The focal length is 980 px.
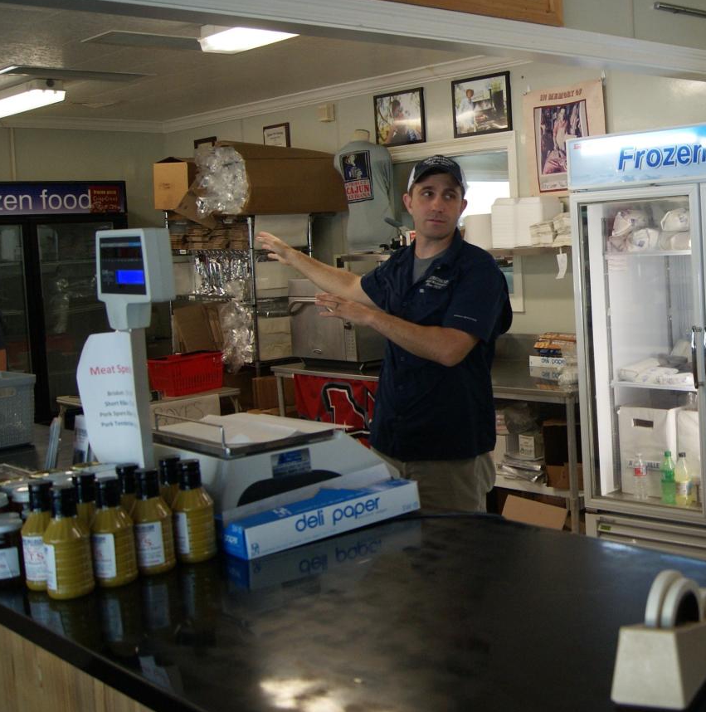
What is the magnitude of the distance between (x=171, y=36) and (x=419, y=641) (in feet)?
14.0

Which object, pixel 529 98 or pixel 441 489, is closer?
pixel 441 489

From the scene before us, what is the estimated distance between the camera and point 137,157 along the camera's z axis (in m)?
8.91

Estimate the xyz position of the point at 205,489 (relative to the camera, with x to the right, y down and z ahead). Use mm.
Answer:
(-328, 296, 2179)

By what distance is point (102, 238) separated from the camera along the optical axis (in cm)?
220

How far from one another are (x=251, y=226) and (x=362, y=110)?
1.16 metres

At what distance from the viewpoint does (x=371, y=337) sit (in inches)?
239

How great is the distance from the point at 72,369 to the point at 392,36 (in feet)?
20.4

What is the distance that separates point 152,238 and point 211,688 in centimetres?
98

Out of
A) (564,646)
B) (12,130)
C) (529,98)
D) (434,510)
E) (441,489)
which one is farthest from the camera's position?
(12,130)

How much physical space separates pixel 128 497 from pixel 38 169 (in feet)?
22.8

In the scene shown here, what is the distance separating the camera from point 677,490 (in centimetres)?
445

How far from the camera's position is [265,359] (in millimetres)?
7032

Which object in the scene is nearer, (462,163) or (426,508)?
(426,508)

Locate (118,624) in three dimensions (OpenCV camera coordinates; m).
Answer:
(-0.42, 0.48, 1.76)

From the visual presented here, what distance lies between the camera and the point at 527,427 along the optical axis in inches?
207

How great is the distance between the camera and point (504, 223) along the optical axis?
5.69 m

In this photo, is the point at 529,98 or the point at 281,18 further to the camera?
the point at 529,98

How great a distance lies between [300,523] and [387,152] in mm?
4895

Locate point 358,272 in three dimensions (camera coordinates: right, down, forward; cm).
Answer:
(4, -59, 691)

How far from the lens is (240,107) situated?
797cm

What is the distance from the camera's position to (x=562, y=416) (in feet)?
17.5

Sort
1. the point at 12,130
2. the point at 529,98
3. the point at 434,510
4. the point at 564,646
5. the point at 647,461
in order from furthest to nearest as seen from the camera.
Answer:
the point at 12,130 > the point at 529,98 > the point at 647,461 > the point at 434,510 > the point at 564,646
